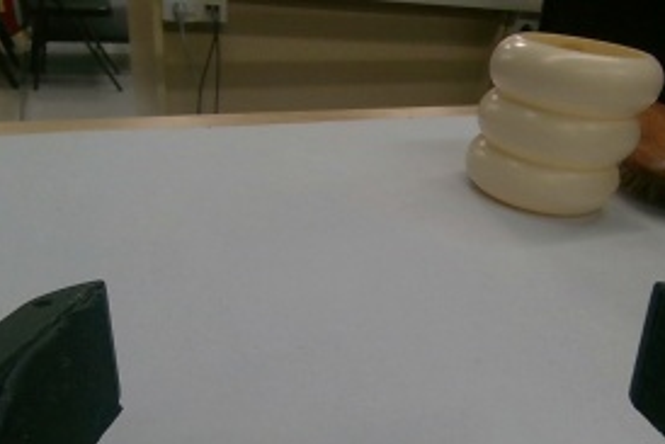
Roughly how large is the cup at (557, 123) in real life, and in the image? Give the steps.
Actual span ≈ 10.1 cm
Opposite edges: (479, 104), (637, 143)
Span in pixels = √((637 - 479)² + (143 - 104)²) = 163 px
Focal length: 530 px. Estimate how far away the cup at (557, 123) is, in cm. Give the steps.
Distance from the camera = focal length · actual span / span in pixels = 530 · 10.1 / 163 = 32.8 cm
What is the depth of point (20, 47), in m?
3.458
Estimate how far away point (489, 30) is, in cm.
178.7
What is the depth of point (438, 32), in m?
1.732
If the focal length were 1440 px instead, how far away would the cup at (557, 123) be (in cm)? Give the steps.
Distance from the camera = focal length · actual span / span in pixels = 1440 · 10.1 / 163 = 89.2 cm
